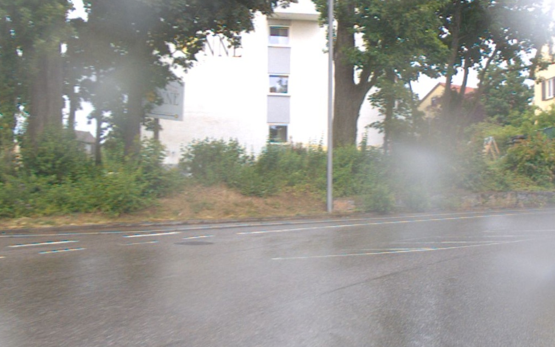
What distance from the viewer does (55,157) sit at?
75.8 ft

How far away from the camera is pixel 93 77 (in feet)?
102

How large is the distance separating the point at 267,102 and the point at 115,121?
80.9 feet

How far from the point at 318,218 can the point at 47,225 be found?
7.21m

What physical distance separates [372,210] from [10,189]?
35.3ft

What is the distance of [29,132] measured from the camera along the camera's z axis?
24128 millimetres

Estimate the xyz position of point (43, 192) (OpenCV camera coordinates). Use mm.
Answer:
(-5953, 456, 22727)

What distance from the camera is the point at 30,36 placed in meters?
22.4

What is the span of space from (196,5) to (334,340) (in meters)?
17.9

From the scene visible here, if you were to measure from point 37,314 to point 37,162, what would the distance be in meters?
15.1

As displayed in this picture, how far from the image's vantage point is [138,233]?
63.9ft

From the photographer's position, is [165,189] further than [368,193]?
No

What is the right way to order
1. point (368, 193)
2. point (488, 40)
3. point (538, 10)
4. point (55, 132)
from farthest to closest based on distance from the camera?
point (488, 40), point (538, 10), point (368, 193), point (55, 132)

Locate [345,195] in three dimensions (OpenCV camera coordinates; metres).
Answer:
(2.08, 0.65, 27.26)

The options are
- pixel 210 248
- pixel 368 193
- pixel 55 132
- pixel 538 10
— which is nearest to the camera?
pixel 210 248

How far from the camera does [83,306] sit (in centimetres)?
931

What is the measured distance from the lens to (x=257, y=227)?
70.6ft

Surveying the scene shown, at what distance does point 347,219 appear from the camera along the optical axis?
2448 cm

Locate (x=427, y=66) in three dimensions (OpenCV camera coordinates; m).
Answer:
(5.62, -3.82, 32.95)

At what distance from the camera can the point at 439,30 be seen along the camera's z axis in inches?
1313

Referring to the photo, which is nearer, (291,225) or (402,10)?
(291,225)

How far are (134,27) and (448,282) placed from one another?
1779cm

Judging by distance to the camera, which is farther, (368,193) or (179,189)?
(368,193)
